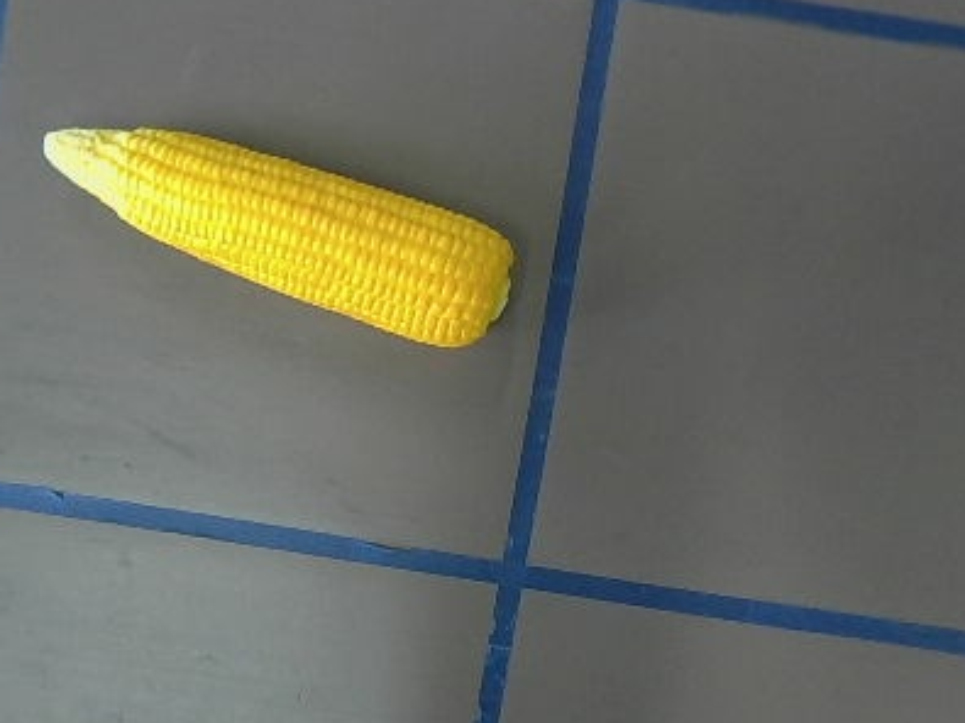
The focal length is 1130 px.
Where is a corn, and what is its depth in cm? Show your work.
Pixel: (306, 240)
Endpoints: (45, 151), (508, 300)
Apparent size = √((508 - 45)² + (300 - 151)²) = 486 px
Actual size ≈ 18.4 cm
Depth = focal length · actual size / apparent size = 1130 · 18.4 / 486 = 42.8 cm
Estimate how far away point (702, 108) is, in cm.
44.8
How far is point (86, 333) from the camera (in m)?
0.46
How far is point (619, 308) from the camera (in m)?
0.46
